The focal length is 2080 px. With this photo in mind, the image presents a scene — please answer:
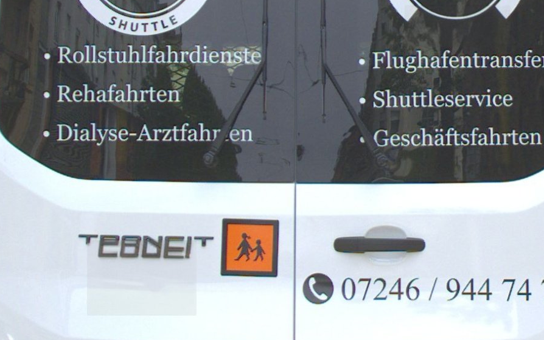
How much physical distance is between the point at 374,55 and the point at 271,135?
0.35 m

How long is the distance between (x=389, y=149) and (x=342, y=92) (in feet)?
0.62

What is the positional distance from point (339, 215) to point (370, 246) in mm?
110

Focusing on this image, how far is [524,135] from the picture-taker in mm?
5487

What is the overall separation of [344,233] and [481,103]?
1.59ft

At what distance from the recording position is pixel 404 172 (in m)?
5.28

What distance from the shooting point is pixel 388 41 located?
17.5 ft

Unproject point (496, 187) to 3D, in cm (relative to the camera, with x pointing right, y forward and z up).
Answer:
(57, 530, -4)

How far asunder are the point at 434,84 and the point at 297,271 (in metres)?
0.59

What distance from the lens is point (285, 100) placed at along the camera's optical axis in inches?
214

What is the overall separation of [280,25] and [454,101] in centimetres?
48

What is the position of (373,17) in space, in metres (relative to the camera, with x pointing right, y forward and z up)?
(0.26, 5.32, 0.39)

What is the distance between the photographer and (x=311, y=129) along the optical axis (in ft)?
17.4

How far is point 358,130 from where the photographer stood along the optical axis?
529 centimetres

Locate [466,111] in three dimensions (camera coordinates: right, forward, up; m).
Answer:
(0.50, 5.31, 0.15)

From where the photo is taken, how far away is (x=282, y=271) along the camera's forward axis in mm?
5263

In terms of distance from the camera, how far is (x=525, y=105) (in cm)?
565

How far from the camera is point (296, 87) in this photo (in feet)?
17.4
